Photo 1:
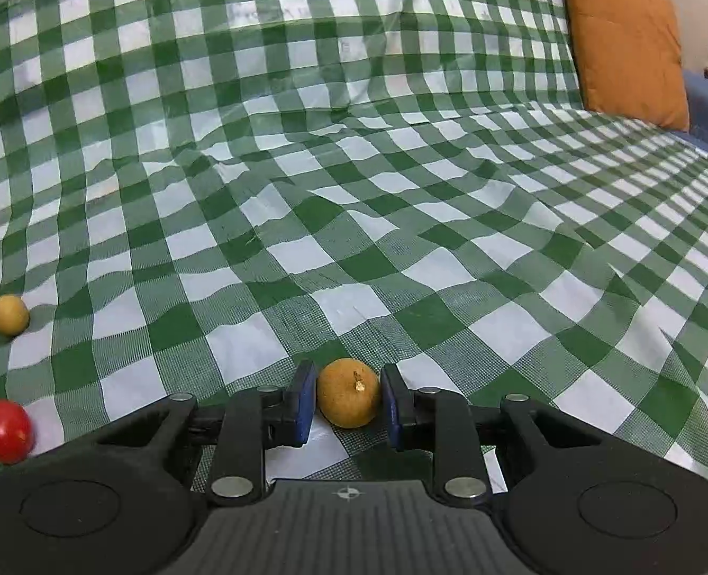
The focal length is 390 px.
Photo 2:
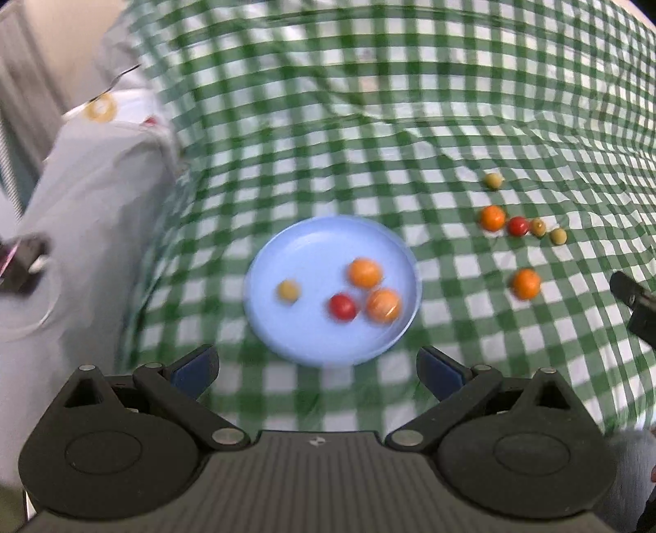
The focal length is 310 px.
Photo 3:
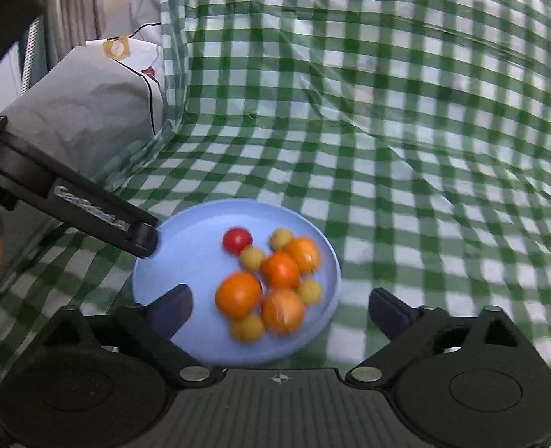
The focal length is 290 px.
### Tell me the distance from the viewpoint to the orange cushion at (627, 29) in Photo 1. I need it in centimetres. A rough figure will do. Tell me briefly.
I'd estimate 51 centimeters.

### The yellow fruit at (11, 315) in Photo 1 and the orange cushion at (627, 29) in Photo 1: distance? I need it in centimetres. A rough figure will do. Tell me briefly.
About 97 centimeters, straight-line.

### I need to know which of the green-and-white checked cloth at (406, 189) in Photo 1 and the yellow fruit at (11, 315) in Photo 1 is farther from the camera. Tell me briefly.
The green-and-white checked cloth lies farther out.

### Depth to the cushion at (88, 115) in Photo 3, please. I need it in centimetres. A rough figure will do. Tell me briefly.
Depth: 34 centimeters.

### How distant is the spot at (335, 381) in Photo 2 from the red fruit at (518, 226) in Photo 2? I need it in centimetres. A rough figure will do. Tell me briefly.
approx 33 centimeters

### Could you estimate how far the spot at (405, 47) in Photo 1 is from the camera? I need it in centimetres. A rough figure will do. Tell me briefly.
Estimated at 43 centimeters.

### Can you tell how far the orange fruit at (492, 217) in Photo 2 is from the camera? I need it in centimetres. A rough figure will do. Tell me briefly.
I'd say 37 centimeters.

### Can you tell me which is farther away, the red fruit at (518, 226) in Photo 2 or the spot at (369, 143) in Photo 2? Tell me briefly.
That would be the spot at (369, 143) in Photo 2.

